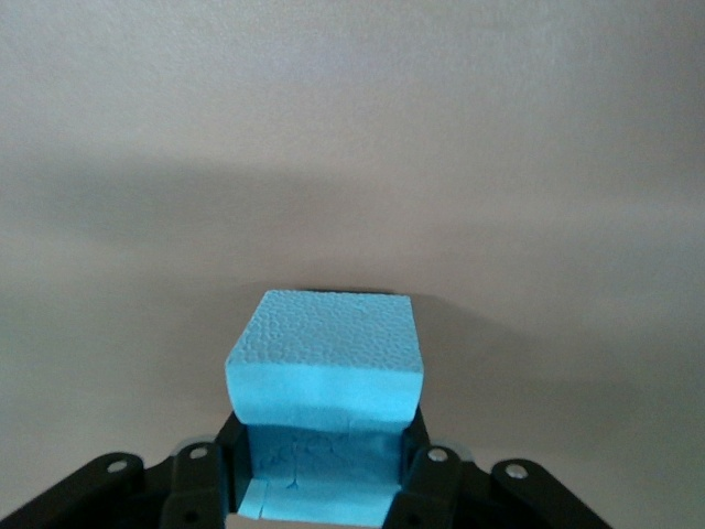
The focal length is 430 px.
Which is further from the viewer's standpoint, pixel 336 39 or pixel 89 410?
pixel 89 410

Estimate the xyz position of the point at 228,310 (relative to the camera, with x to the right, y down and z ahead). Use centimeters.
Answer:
(-5.9, 1.9, 19.8)

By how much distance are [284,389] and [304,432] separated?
0.055ft

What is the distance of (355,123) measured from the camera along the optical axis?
16.6 centimetres

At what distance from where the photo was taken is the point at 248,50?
160 millimetres

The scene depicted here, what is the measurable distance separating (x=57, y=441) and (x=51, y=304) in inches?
3.34

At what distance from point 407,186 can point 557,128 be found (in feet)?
0.198

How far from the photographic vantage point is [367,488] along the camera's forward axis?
5.32 inches

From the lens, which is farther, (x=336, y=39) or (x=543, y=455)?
(x=543, y=455)

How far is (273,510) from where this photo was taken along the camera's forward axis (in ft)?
0.445

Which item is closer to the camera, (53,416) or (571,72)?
(571,72)

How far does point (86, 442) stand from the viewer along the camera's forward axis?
0.765 feet

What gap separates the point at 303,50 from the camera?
0.521 feet

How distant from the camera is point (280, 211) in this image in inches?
7.10

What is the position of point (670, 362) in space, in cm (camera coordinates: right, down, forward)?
(14.0, 4.1, 18.8)

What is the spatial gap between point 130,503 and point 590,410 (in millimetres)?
191

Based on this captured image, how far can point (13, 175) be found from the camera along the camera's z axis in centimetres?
18.6
